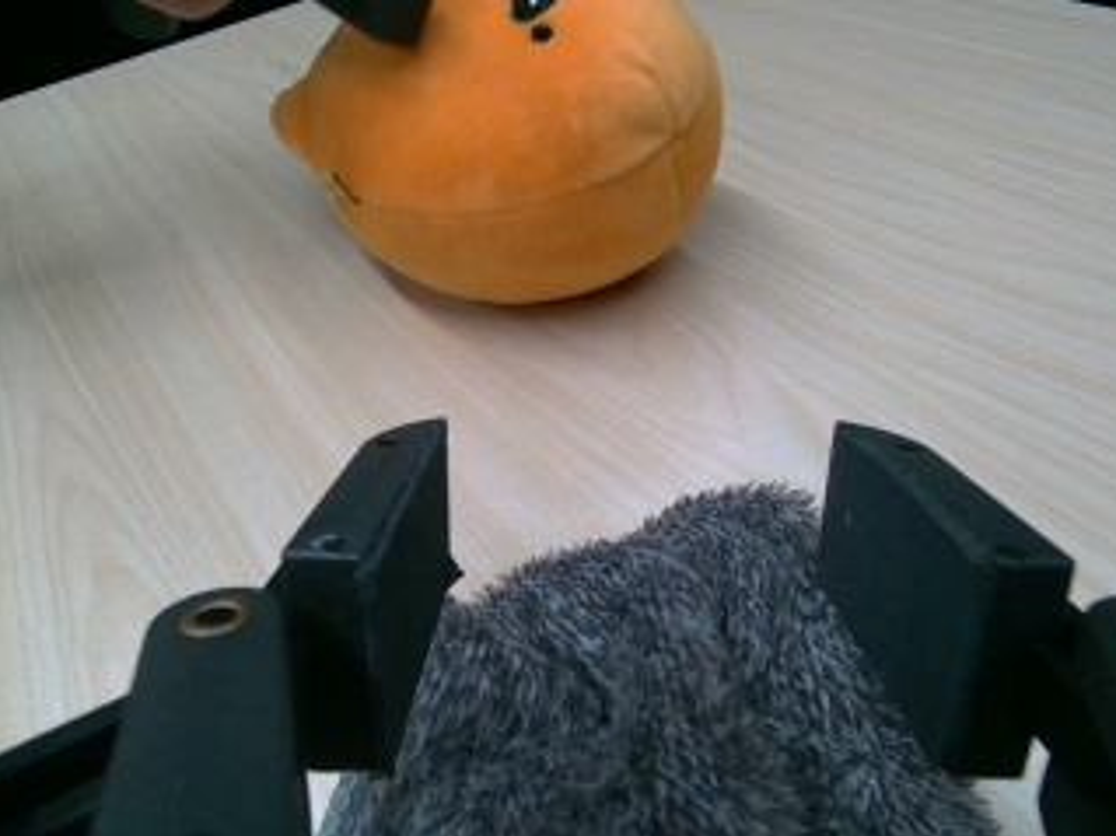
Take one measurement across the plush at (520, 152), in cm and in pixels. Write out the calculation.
Actual size ~ 14.3 cm
Opposite edges: (295, 152), (718, 152)
Size in the image = 718 - 295 = 423 px
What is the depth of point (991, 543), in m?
0.073
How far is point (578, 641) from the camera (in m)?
0.147
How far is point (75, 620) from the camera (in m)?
0.201
